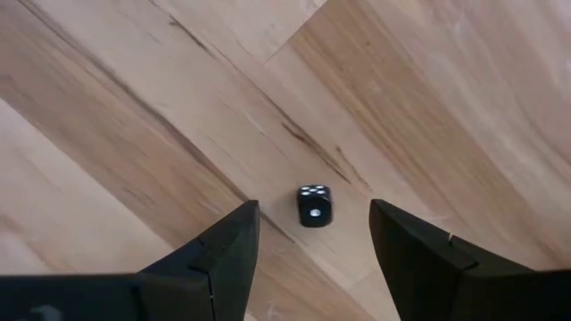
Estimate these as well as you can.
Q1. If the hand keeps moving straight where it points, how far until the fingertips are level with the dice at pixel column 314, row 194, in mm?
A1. 11

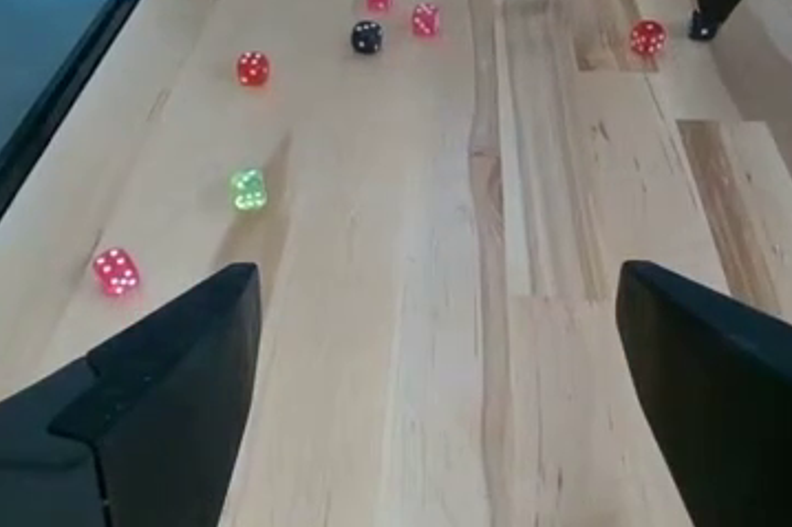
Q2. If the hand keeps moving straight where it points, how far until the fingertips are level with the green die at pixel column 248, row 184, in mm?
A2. 201

